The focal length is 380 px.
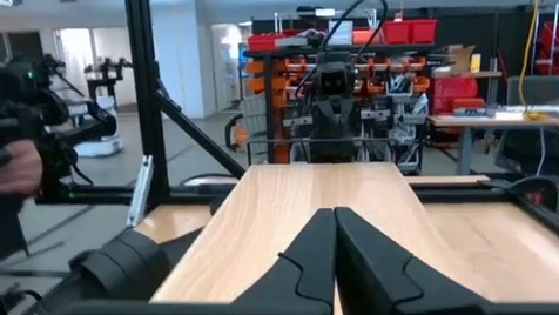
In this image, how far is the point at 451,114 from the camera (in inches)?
85.63

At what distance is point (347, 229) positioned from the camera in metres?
0.087

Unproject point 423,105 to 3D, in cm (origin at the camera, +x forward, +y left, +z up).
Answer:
(210.0, -81.5, 29.5)

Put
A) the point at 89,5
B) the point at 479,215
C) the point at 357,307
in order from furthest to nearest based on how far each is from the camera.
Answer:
the point at 89,5
the point at 479,215
the point at 357,307

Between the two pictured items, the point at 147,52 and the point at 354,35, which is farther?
the point at 354,35

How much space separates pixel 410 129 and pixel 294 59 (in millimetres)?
813

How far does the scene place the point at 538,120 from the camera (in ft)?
6.477

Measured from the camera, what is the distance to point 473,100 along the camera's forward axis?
2189mm

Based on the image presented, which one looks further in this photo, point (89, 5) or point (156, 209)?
point (89, 5)

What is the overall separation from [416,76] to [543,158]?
1017mm

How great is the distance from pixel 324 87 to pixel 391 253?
0.567 metres

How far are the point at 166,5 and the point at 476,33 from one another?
371.2 cm

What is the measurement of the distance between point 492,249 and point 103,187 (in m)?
0.764

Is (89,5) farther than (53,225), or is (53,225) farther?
(89,5)

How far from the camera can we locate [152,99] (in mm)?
746

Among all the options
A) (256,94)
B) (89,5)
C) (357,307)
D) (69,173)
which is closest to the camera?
(357,307)

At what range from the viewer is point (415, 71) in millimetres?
2094

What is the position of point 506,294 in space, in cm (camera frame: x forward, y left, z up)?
(44.8, -27.9, -16.8)

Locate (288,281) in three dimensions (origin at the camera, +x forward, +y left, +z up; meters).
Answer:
(0.063, -0.002, -0.021)

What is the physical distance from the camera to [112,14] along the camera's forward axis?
4631 millimetres

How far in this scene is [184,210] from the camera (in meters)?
0.757

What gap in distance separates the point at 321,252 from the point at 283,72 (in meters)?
2.384

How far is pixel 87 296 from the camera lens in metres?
0.452
